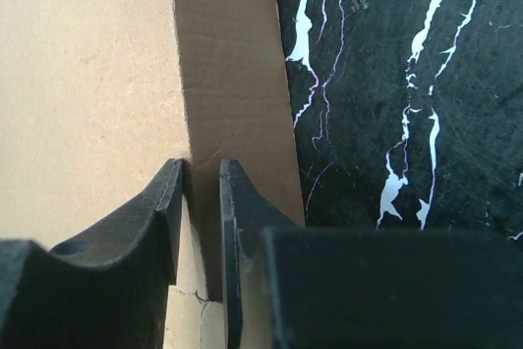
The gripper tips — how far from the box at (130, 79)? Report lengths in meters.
0.048 m.

